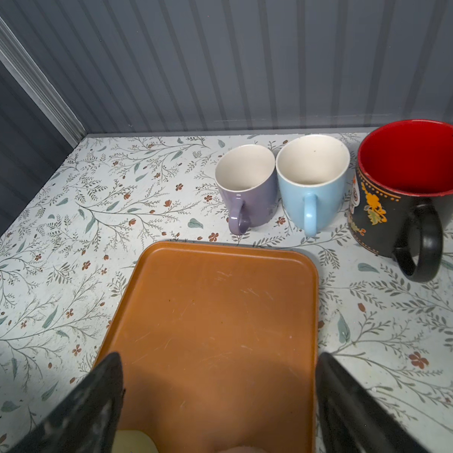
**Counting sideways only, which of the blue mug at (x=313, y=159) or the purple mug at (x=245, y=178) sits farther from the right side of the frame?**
The purple mug.

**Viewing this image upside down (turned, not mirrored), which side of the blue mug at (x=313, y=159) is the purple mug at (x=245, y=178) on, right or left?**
Right.

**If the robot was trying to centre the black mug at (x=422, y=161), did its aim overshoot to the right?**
No.

